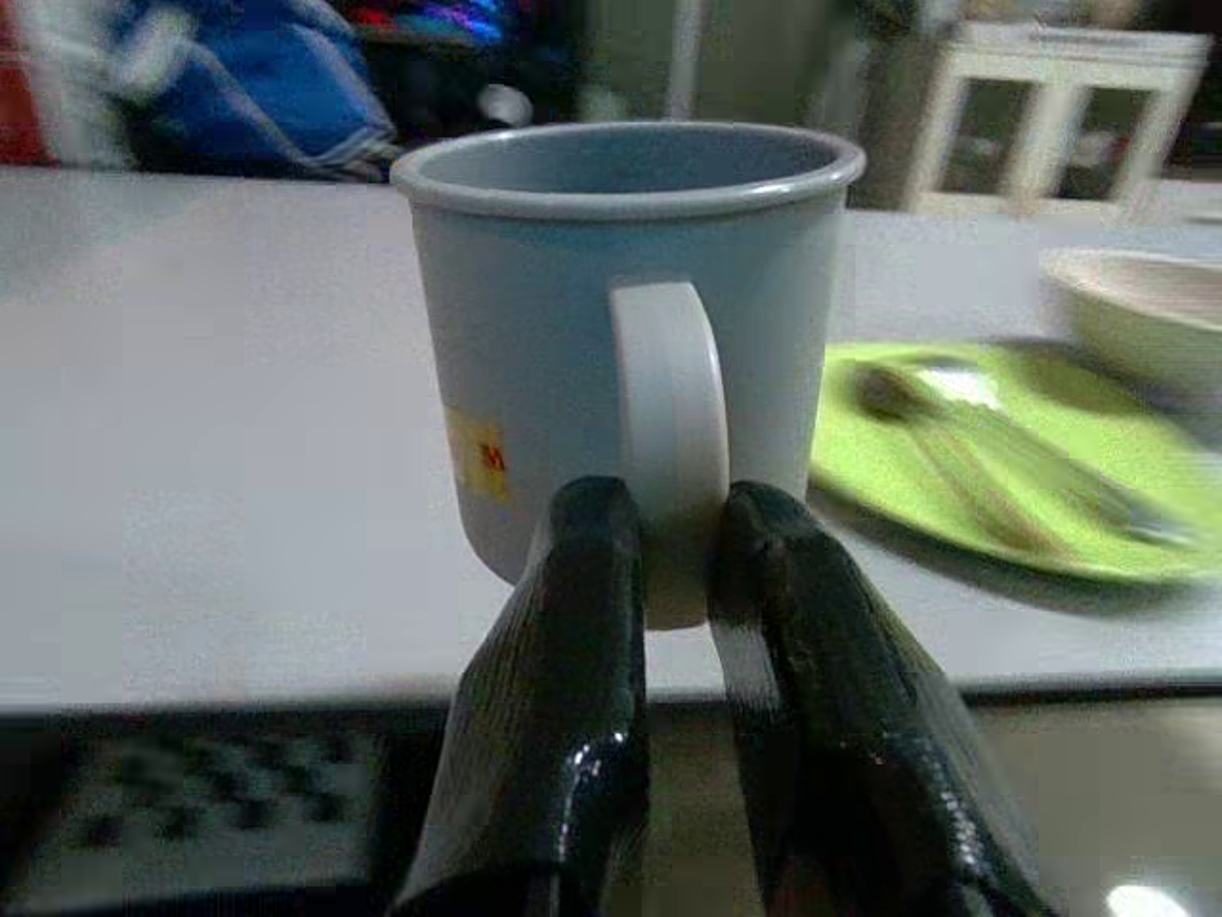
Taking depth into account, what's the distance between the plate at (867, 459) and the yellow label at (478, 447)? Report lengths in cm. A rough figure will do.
26 cm
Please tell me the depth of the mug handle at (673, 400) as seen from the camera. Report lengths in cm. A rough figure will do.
9 cm
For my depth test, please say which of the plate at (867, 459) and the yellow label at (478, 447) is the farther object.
the plate
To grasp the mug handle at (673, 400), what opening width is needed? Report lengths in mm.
13 mm
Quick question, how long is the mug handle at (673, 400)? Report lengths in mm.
45 mm
